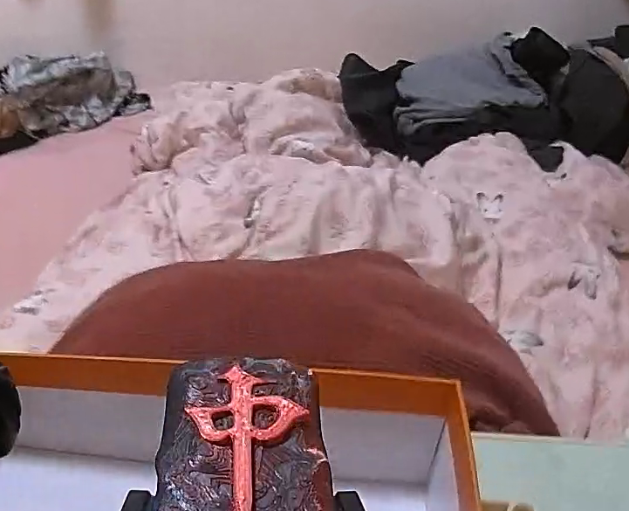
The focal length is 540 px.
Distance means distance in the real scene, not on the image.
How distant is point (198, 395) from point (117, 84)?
116.3cm

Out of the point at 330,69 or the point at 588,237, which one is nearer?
the point at 588,237

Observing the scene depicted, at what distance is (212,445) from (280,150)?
0.736 metres

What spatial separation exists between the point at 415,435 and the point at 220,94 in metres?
0.851

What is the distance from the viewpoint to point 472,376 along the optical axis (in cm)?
26.4

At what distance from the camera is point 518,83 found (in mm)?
867

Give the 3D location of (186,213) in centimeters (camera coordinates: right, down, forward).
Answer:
(-13.8, -4.8, 57.7)

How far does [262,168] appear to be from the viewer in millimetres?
666

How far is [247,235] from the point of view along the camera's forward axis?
0.569m

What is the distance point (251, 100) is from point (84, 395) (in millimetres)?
767

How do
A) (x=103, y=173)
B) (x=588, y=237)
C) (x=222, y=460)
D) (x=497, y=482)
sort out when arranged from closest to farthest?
1. (x=222, y=460)
2. (x=497, y=482)
3. (x=588, y=237)
4. (x=103, y=173)

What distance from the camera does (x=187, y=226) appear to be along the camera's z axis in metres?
0.558

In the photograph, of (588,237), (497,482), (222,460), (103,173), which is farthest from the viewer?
(103,173)

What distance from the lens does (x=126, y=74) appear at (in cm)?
111.2

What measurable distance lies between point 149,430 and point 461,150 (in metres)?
0.689

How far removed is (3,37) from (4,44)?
21 mm

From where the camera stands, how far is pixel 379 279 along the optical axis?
0.992 ft

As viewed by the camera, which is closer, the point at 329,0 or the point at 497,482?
the point at 497,482

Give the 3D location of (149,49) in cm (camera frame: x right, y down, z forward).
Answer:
(-34.0, -46.8, 108.7)

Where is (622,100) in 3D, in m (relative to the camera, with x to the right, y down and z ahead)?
(0.539, -0.294, 0.803)

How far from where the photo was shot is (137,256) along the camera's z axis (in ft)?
1.676

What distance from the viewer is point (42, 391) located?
0.191 metres

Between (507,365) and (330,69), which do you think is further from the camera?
(330,69)
